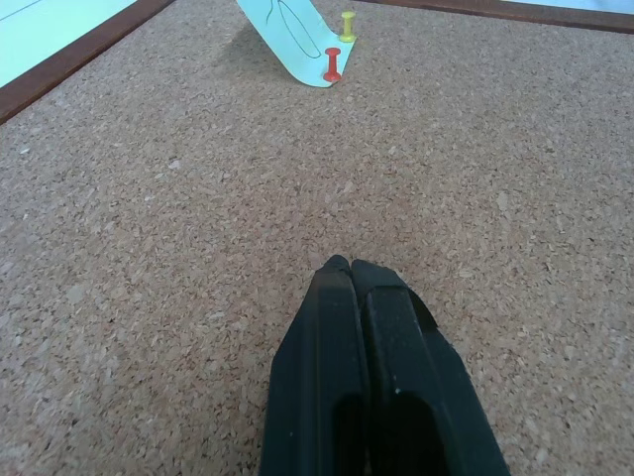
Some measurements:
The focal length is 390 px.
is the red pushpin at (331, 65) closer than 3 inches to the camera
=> No
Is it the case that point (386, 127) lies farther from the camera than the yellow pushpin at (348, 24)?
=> No
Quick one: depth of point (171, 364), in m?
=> Point (171, 364) sits about 0.096 metres away.
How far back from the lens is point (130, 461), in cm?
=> It's 8.3 centimetres away.
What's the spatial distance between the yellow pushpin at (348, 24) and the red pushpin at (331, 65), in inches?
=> About 1.4 inches apart.
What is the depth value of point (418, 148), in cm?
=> The camera is 14.5 centimetres from point (418, 148).
